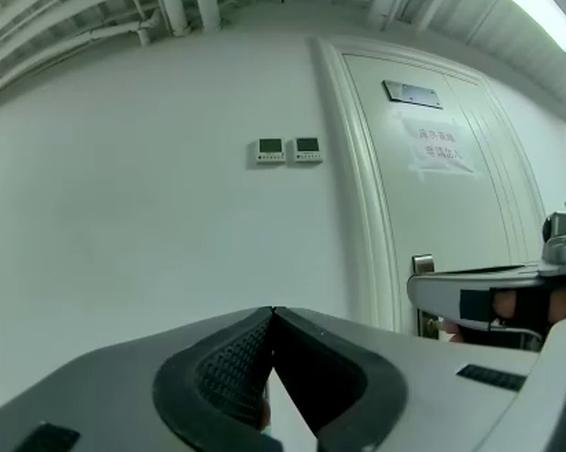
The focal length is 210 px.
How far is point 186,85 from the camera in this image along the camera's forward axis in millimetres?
666

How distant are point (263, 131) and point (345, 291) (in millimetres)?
547

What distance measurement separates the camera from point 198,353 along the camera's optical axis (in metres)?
0.06

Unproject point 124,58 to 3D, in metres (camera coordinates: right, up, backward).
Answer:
(-0.822, 0.862, -0.705)

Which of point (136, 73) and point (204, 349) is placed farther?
point (136, 73)

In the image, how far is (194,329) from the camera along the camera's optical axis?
8.1 cm

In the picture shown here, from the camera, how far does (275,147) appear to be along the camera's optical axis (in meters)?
0.61

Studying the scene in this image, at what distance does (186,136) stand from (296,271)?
552 millimetres

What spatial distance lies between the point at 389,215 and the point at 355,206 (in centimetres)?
12.2

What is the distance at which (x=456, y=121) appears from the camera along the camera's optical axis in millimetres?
737

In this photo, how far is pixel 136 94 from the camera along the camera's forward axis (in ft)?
2.12

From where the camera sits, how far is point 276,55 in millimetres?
736

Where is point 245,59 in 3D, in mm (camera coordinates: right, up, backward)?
(-155, 709, -719)

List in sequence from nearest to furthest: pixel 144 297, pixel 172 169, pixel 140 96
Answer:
pixel 144 297 → pixel 172 169 → pixel 140 96

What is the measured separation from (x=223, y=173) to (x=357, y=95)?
0.61 meters

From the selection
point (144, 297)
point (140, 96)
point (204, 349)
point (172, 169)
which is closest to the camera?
point (204, 349)

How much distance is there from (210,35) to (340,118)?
819 mm

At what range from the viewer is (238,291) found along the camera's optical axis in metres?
0.52

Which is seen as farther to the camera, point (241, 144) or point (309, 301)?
point (241, 144)

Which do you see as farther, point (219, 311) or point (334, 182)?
point (334, 182)

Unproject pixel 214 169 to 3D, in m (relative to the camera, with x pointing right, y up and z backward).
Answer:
(-0.205, 0.169, -0.590)

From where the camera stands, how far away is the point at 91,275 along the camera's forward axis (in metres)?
0.49

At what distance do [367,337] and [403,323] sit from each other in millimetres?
610
